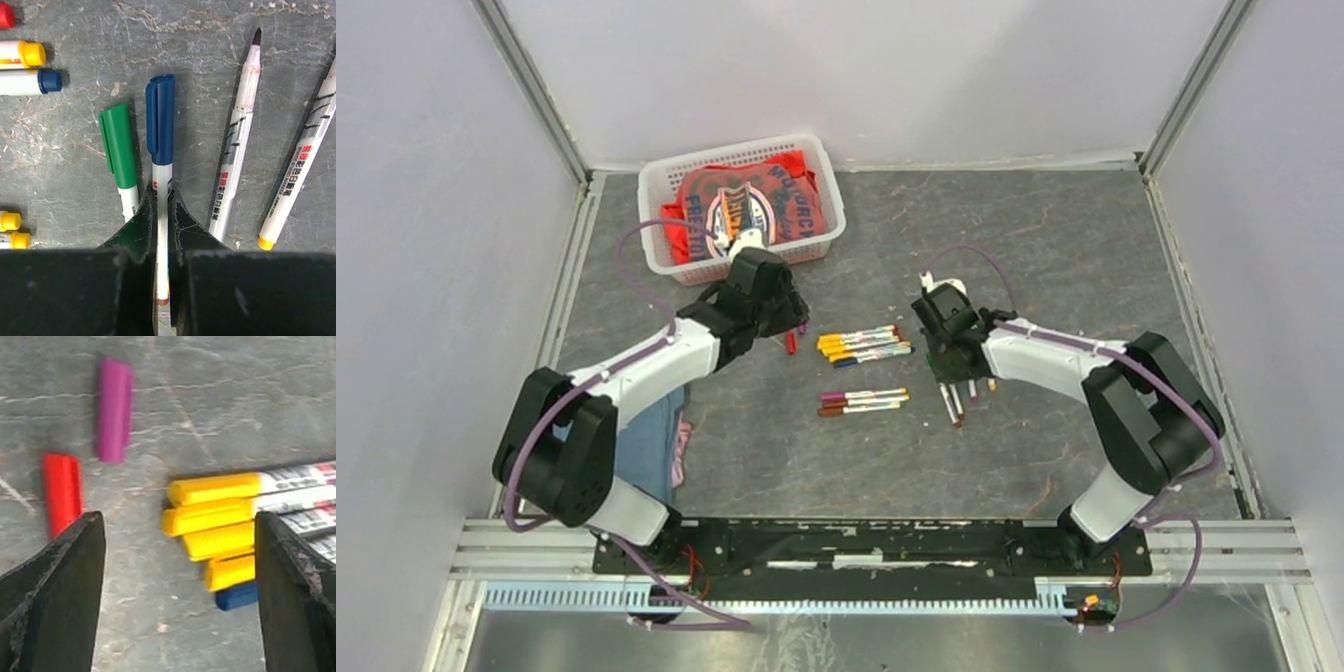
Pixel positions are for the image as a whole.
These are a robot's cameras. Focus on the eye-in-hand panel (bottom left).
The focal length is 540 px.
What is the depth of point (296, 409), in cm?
26.3
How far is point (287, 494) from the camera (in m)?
0.254
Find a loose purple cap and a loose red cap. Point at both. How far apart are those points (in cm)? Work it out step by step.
Loose purple cap: at (113, 408), depth ≈ 21.8 cm
Loose red cap: at (62, 493), depth ≈ 21.2 cm
Offset in the image plane ≈ 3.9 cm
Depth offset = 21.8 − 21.2 = 0.6 cm
Total distance = √(offset in the image plane² + depth offset²) = √(3.9² + 0.6²) = 3.9 cm
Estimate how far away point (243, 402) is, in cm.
25.1
